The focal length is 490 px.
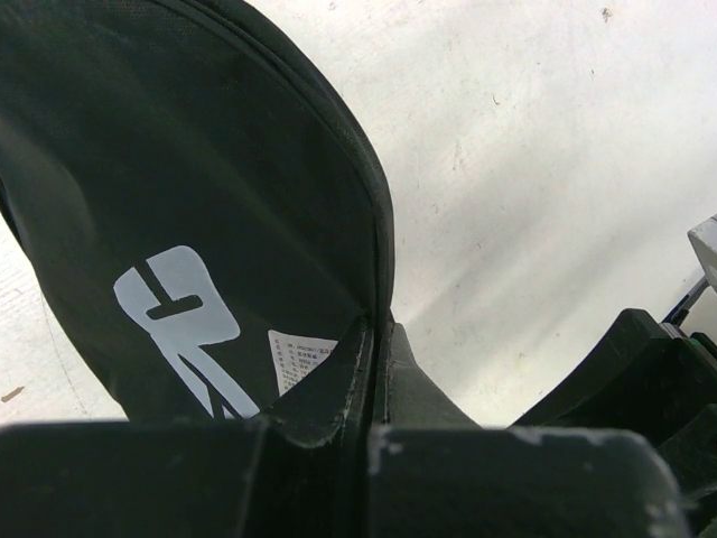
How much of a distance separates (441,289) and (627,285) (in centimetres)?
22.9

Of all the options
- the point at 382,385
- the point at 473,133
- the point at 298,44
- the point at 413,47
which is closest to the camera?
the point at 382,385

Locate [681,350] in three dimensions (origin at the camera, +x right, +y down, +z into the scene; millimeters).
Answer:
(135, 34, 191)

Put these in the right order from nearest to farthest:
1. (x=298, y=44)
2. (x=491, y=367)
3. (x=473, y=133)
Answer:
(x=298, y=44), (x=473, y=133), (x=491, y=367)

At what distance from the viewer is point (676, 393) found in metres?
0.191

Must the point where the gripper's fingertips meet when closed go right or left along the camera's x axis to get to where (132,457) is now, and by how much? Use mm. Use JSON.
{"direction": "left", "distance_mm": 22}

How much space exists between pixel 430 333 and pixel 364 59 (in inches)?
8.33

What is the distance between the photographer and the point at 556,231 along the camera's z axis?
0.428 metres

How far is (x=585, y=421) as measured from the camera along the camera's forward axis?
8.21 inches

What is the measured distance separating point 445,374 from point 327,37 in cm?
27.2

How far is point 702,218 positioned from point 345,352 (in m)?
0.562

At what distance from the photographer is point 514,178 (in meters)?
0.400

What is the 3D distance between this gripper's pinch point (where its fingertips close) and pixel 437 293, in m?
0.246

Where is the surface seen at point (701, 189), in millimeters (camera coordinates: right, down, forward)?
(379, -87, 504)

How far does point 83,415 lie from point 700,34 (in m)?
0.625

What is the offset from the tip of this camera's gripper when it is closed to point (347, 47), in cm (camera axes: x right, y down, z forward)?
(-1.3, -16.8, 18.0)

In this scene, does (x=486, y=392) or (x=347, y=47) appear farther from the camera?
(x=486, y=392)

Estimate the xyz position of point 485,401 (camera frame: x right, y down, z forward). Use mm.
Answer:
(115, 119, 427)

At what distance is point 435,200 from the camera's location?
374mm

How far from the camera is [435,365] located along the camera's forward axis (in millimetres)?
399

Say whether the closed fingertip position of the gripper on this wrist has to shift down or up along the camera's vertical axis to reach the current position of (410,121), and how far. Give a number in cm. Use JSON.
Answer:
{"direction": "up", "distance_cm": 12.7}

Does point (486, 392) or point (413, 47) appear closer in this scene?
point (413, 47)

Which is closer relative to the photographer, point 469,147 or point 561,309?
point 469,147

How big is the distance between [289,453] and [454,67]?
37.0 cm

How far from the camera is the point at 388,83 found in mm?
344

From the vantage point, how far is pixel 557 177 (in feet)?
1.373

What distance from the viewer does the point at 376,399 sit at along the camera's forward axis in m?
0.087
